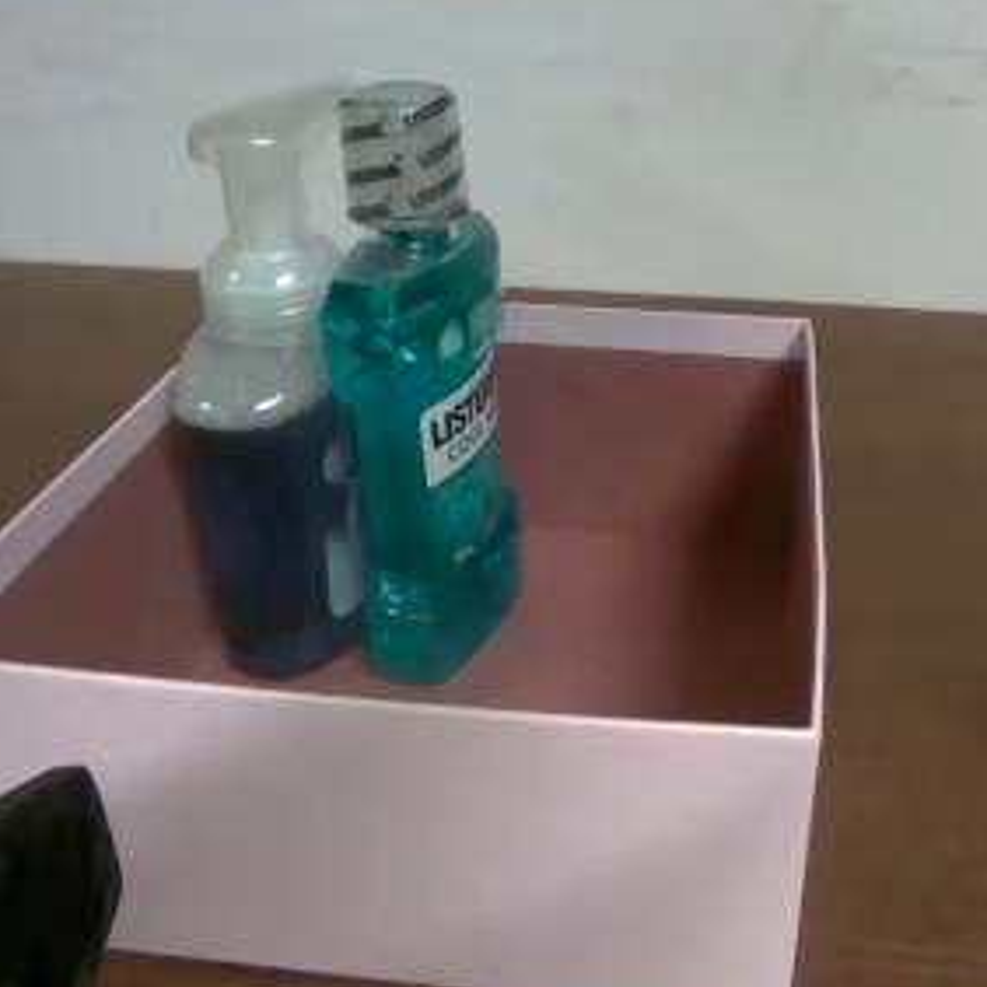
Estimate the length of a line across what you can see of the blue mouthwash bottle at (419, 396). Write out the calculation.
Actual size ≈ 17.9 cm
Edges: (395, 87), (442, 680)
Size in pixels = √((442 - 395)² + (680 - 87)²) = 595 px
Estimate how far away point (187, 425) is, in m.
0.316
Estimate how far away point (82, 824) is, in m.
0.091
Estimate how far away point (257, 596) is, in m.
0.342
